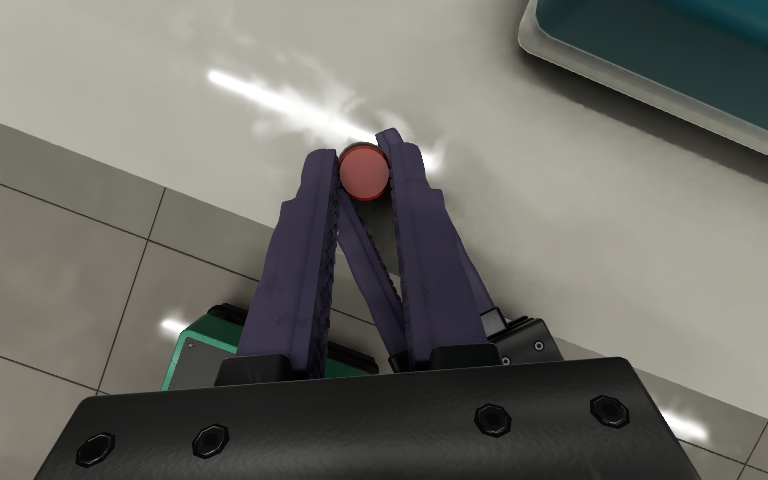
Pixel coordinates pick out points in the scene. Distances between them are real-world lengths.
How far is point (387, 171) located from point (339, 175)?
0.018m

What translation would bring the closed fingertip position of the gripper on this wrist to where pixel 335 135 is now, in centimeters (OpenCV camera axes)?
(-1.8, -2.8, 6.7)

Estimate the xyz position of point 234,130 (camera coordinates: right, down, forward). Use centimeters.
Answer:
(-7.9, -5.8, 23.1)

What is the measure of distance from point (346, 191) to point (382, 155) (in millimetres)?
19

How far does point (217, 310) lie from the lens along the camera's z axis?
940mm

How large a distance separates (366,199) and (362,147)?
0.019 m

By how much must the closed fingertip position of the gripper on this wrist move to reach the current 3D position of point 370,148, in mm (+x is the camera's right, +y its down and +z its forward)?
(3, -5, -8)

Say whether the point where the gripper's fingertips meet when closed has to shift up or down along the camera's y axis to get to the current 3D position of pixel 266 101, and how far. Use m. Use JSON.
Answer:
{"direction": "up", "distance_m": 0.045}

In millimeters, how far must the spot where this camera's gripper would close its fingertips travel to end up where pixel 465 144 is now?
89

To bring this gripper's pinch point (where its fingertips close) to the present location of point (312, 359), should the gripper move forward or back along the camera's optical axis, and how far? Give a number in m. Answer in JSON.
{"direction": "back", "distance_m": 0.083}

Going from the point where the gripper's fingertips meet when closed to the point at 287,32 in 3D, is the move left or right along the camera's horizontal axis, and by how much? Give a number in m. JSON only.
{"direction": "left", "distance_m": 0.042}

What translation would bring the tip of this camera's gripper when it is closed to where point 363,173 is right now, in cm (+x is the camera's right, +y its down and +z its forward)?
(0.0, 0.4, -0.7)

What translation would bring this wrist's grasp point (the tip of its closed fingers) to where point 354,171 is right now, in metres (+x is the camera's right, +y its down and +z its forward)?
(-0.003, 0.003, -0.007)

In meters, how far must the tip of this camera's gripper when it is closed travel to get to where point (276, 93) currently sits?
0.094

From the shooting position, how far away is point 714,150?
0.237 m

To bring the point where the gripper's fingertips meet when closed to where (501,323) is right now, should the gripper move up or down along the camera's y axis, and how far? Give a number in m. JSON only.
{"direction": "down", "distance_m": 0.065}

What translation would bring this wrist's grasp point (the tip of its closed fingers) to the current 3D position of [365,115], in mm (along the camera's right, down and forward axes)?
(-2, -38, 66)

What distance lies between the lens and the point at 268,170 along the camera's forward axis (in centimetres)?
23.4

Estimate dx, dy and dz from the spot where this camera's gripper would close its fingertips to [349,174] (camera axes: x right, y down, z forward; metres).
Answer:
(-0.005, 0.004, -0.007)

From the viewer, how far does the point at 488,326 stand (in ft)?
0.631
